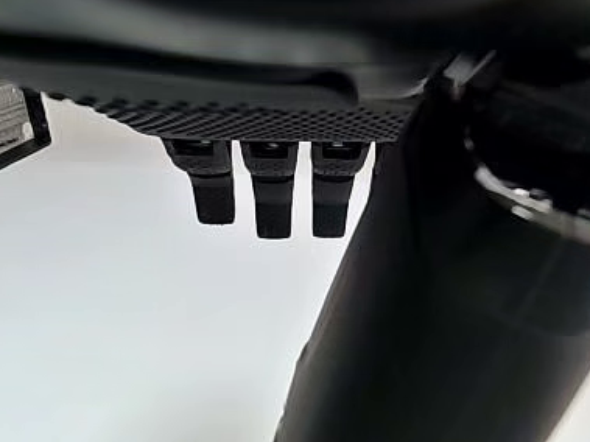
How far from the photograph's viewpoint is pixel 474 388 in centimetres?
6.4

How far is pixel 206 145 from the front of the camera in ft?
0.511

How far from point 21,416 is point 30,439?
0.105 feet

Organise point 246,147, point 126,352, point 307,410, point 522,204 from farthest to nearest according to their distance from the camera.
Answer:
point 126,352
point 246,147
point 307,410
point 522,204

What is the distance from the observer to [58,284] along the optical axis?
0.638m

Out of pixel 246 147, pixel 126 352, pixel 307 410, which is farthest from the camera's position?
pixel 126 352

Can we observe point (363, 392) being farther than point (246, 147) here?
No

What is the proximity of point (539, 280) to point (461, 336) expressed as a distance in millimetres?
12

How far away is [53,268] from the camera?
66.7 cm

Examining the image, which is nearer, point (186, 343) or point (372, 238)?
point (372, 238)

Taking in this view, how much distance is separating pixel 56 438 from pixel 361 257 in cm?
48.3

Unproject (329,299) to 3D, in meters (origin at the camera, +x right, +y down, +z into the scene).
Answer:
(0.006, 0.014, 0.086)

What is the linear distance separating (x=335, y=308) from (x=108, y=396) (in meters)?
0.481

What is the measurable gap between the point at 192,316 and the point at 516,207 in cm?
55.9

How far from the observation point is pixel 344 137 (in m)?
0.102

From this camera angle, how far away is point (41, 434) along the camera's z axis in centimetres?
45.1

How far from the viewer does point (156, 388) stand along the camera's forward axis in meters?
0.494

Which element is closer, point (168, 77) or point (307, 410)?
point (168, 77)

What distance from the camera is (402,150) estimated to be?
69mm

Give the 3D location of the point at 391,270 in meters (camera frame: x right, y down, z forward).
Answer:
(0.014, 0.007, 0.069)

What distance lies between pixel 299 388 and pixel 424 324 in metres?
0.034

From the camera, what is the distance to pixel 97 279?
64.4 centimetres

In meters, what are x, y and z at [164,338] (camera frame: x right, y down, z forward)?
(-0.152, 0.137, 0.552)
